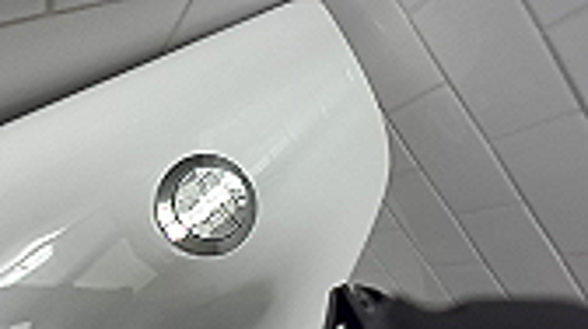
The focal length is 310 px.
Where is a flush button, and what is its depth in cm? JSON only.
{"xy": [204, 204], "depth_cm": 17.6}
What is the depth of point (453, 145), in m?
0.342
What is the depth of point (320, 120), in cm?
25.5
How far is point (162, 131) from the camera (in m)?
0.176
